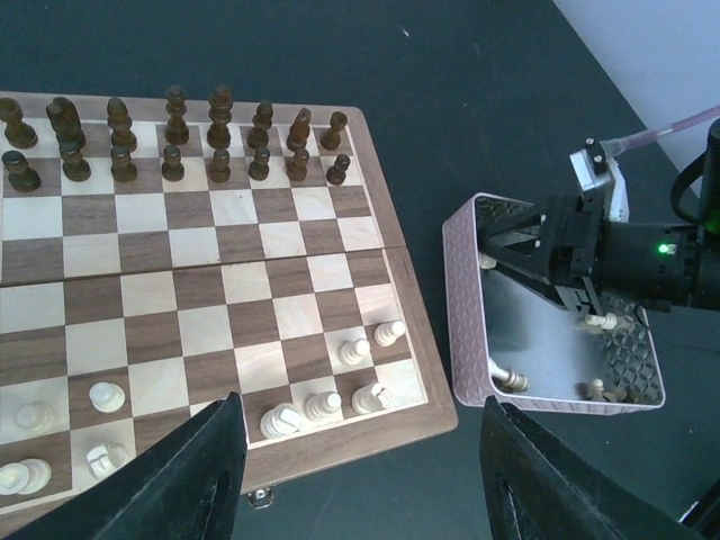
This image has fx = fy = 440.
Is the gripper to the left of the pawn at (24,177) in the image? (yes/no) No.
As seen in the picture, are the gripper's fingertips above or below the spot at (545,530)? Above.
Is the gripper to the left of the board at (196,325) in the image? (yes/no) No.
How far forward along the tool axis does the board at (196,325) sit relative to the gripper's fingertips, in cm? About 16.4 cm.
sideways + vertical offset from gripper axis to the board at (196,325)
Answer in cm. Left by 10.8 cm, then down by 7.9 cm.
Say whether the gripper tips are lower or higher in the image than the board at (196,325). Lower.
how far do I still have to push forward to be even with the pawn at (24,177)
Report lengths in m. About 0.191 m.
